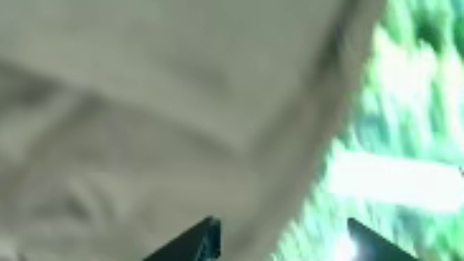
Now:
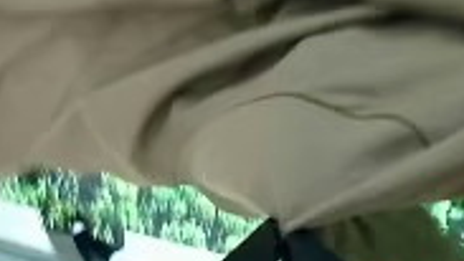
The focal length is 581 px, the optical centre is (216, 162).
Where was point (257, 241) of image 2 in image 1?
on the gripper
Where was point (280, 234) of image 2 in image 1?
on the gripper
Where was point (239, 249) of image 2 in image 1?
on the gripper
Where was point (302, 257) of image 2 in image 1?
on the gripper
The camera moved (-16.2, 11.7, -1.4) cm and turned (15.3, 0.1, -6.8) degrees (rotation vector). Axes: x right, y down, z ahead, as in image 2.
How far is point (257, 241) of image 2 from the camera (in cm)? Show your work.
Match in image 1: it moves with the camera, so can't triangulate
Depth ≈ 14.5 cm
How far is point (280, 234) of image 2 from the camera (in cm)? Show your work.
Match in image 1: it moves with the camera, so can't triangulate
Depth ≈ 15.2 cm
